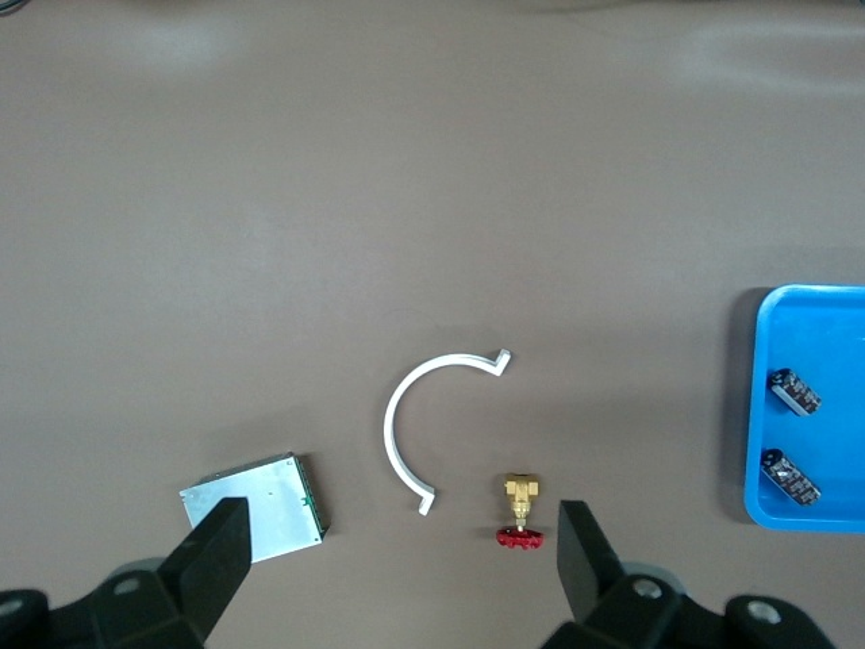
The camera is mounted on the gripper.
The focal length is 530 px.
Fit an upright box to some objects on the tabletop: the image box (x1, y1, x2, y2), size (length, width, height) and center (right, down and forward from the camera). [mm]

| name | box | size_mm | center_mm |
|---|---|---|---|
| brass valve | [504, 473, 539, 531] | [54, 35, 27] | [101, 188, 571] |

